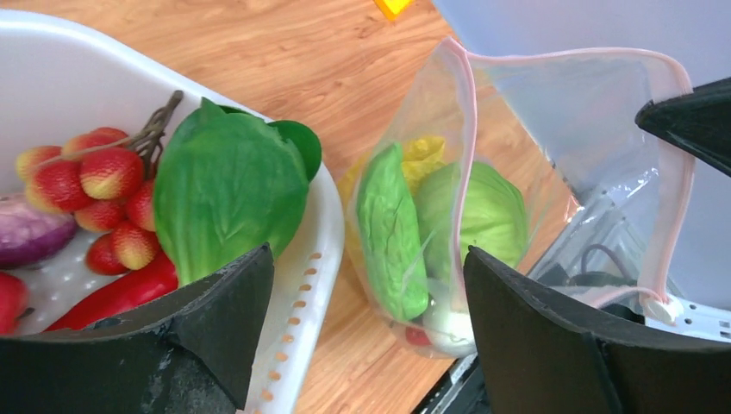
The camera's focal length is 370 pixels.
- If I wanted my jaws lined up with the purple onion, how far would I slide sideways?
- That's 24 cm left.
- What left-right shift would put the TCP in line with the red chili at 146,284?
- 18 cm left.
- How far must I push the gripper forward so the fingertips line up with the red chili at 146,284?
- Looks like 6 cm.
